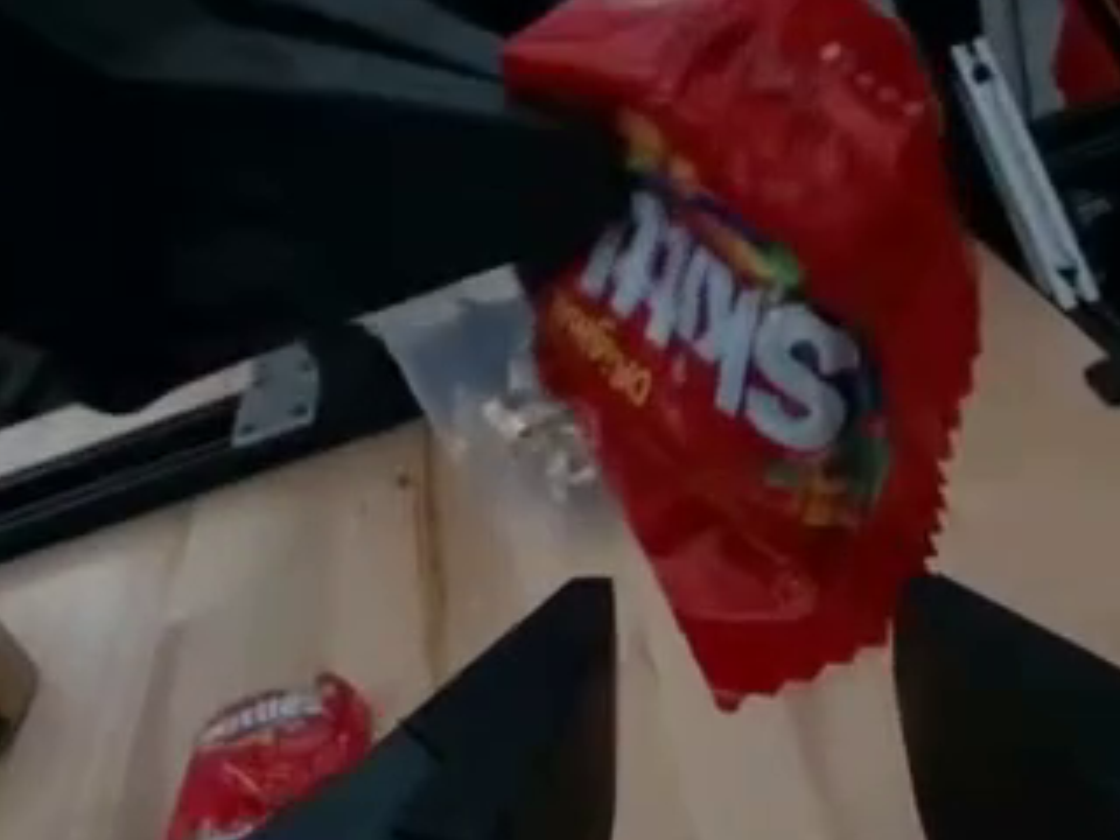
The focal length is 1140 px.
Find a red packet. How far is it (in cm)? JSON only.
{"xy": [757, 330], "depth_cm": 11.1}
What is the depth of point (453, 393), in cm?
48.3
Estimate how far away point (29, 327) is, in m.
0.142
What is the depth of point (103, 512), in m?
0.665
